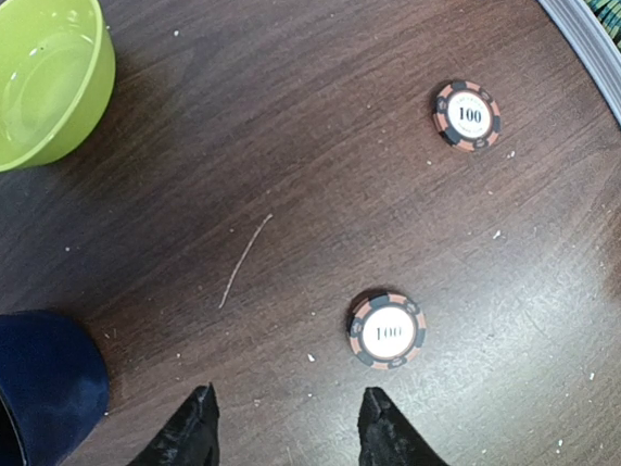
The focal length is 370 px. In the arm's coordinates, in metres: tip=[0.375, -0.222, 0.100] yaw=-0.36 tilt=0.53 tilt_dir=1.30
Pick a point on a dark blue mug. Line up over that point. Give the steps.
Dark blue mug: pixel (17, 381)
Where the gripper would land: (297, 337)
Offset right in the image ≈ -0.111 m
Offset up in the image ≈ -0.013 m
Image right, in the arm's axes = (cos(yaw), sin(yaw)) = (cos(-0.36), sin(-0.36)) = (0.936, -0.352)
Image up, in the arm's axes = (-sin(yaw), cos(yaw)) = (0.352, 0.936)
Move = offset right × image right + offset up × image up = -0.111 × (0.936, -0.352) + (-0.013) × (0.352, 0.936) = (-0.108, 0.027) m
Target = tip + move = (0.375, -0.222) + (-0.108, 0.027) = (0.267, -0.195) m
Distance to move = √((-0.108)² + 0.027²) = 0.111 m
Lined up to begin with (within 0.02 m)? 0.111 ≥ 0.02, so no
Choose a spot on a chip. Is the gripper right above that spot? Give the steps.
Chip: pixel (387, 322)
Where the gripper would land: (297, 337)
Offset right in the image ≈ 0.045 m
Offset up in the image ≈ 0.008 m
Image right, in the arm's axes = (cos(yaw), sin(yaw)) = (cos(-0.36), sin(-0.36)) = (0.936, -0.352)
Image up, in the arm's axes = (-sin(yaw), cos(yaw)) = (0.352, 0.936)
Move = offset right × image right + offset up × image up = 0.045 × (0.936, -0.352) + 0.008 × (0.352, 0.936) = (0.045, -0.008) m
Target = tip + move = (0.375, -0.222) + (0.045, -0.008) = (0.420, -0.230) m
Distance to move = √(0.045² + (-0.008)²) = 0.046 m
Lined up (within 0.02 m)? 0.046 ≥ 0.02, so no
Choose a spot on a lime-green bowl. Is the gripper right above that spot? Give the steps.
Lime-green bowl: pixel (37, 70)
Where the gripper would land: (297, 337)
Offset right in the image ≈ -0.165 m
Offset up in the image ≈ 0.156 m
Image right, in the arm's axes = (cos(yaw), sin(yaw)) = (cos(-0.36), sin(-0.36)) = (0.936, -0.352)
Image up, in the arm's axes = (-sin(yaw), cos(yaw)) = (0.352, 0.936)
Move = offset right × image right + offset up × image up = -0.165 × (0.936, -0.352) + 0.156 × (0.352, 0.936) = (-0.100, 0.204) m
Target = tip + move = (0.375, -0.222) + (-0.100, 0.204) = (0.275, -0.018) m
Distance to move = √((-0.100)² + 0.204²) = 0.227 m
Lined up (within 0.02 m)? 0.227 ≥ 0.02, so no
